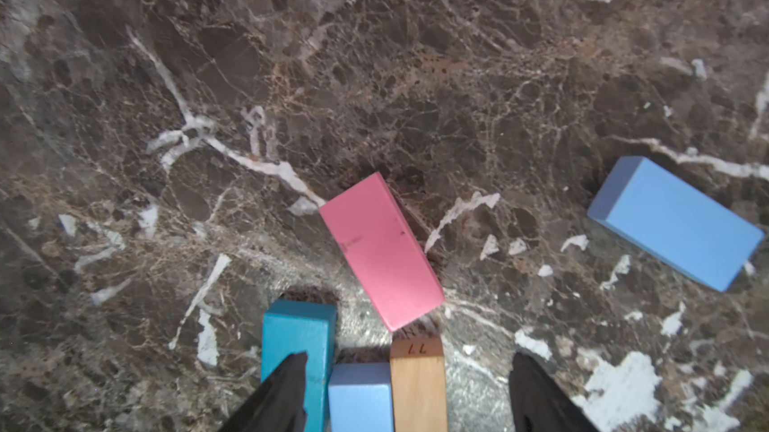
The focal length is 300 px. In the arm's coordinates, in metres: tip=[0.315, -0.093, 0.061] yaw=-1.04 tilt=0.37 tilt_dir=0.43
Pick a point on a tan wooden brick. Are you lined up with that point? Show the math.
Tan wooden brick: pixel (419, 403)
Spot straight below the gripper: (405, 315)
Offset right in the image ≈ 0.006 m
Offset up in the image ≈ -0.041 m
Image right, in the arm's axes = (cos(yaw), sin(yaw)) = (cos(-1.04), sin(-1.04)) = (0.506, -0.862)
Image up, in the arm's axes = (-sin(yaw), cos(yaw)) = (0.862, 0.506)
Move = offset right * image right + offset up * image up = 0.006 * (0.506, -0.862) + (-0.041) * (0.862, 0.506) = (-0.032, -0.026) m
Target = tip + move = (0.315, -0.093) + (-0.032, -0.026) = (0.283, -0.119) m
Distance to move = sqrt((-0.032)^2 + (-0.026)^2) = 0.041 m
Lined up (within 0.02 m)? 0.041 >= 0.02, so no
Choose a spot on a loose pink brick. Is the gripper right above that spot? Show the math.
Loose pink brick: pixel (380, 251)
Spot straight below the gripper: (405, 315)
Offset right in the image ≈ -0.010 m
Offset up in the image ≈ 0.026 m
Image right, in the arm's axes = (cos(yaw), sin(yaw)) = (cos(-1.04), sin(-1.04)) = (0.506, -0.862)
Image up, in the arm's axes = (-sin(yaw), cos(yaw)) = (0.862, 0.506)
Move = offset right * image right + offset up * image up = -0.010 * (0.506, -0.862) + 0.026 * (0.862, 0.506) = (0.017, 0.022) m
Target = tip + move = (0.315, -0.093) + (0.017, 0.022) = (0.332, -0.071) m
Distance to move = sqrt(0.017^2 + 0.022^2) = 0.028 m
Lined up (within 0.02 m)? 0.028 >= 0.02, so no
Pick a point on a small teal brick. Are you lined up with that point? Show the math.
Small teal brick: pixel (297, 334)
Spot straight below the gripper: (405, 315)
Offset right in the image ≈ -0.047 m
Offset up in the image ≈ -0.009 m
Image right, in the arm's axes = (cos(yaw), sin(yaw)) = (cos(-1.04), sin(-1.04)) = (0.506, -0.862)
Image up, in the arm's axes = (-sin(yaw), cos(yaw)) = (0.862, 0.506)
Move = offset right * image right + offset up * image up = -0.047 * (0.506, -0.862) + (-0.009) * (0.862, 0.506) = (-0.032, 0.036) m
Target = tip + move = (0.315, -0.093) + (-0.032, 0.036) = (0.283, -0.057) m
Distance to move = sqrt((-0.032)^2 + 0.036^2) = 0.048 m
Lined up (within 0.02 m)? 0.048 >= 0.02, so no
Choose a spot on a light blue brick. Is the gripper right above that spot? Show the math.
Light blue brick: pixel (359, 412)
Spot straight below the gripper: (405, 315)
Offset right in the image ≈ -0.021 m
Offset up in the image ≈ -0.046 m
Image right, in the arm's axes = (cos(yaw), sin(yaw)) = (cos(-1.04), sin(-1.04)) = (0.506, -0.862)
Image up, in the arm's axes = (-sin(yaw), cos(yaw)) = (0.862, 0.506)
Move = offset right * image right + offset up * image up = -0.021 * (0.506, -0.862) + (-0.046) * (0.862, 0.506) = (-0.050, -0.005) m
Target = tip + move = (0.315, -0.093) + (-0.050, -0.005) = (0.265, -0.098) m
Distance to move = sqrt((-0.050)^2 + (-0.005)^2) = 0.050 m
Lined up (within 0.02 m)? 0.050 >= 0.02, so no
